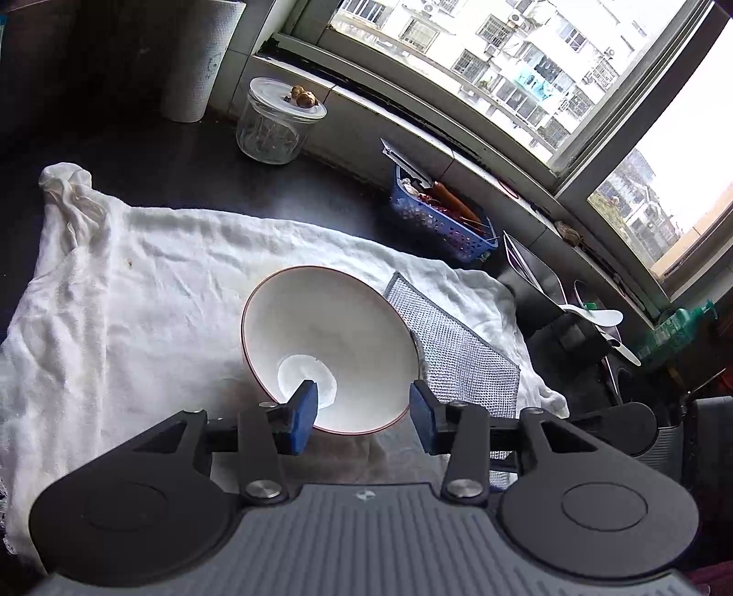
Q1. What's the range from the camera to the point at (76, 356)?
A1. ~15 cm

Q2. Can you estimate how far the point at (407, 212) is from the point at (617, 169)?
A2. ~47 cm

Q3. distance from camera to the point at (407, 212)?
A3. ~40 cm

Q4. Which of the point at (604, 406) or the point at (317, 332) is the shorter distance from the camera?
A4. the point at (317, 332)

Q5. Identify the one closer to the camera: the point at (617, 169) or the point at (330, 228).
A5. the point at (330, 228)

Q6. For this image, determine the depth of the point at (220, 188).
A6. ~32 cm

